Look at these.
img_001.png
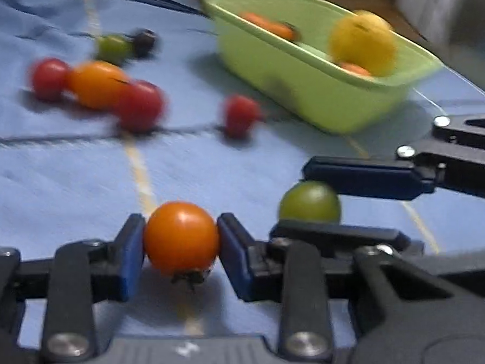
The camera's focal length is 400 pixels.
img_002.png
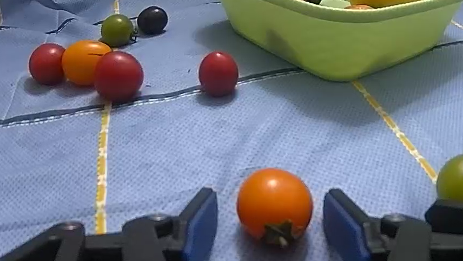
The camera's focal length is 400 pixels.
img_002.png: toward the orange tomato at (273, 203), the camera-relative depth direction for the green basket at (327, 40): closer
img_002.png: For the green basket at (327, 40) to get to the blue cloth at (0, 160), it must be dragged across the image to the left.
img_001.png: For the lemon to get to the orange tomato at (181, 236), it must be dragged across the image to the left.
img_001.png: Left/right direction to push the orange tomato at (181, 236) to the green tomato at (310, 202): right.
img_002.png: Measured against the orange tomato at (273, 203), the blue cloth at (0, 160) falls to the left in the image.
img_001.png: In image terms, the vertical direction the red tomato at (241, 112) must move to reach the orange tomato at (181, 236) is down.
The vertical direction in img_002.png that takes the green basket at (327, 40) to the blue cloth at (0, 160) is down.
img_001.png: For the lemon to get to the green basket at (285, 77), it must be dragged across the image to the left.
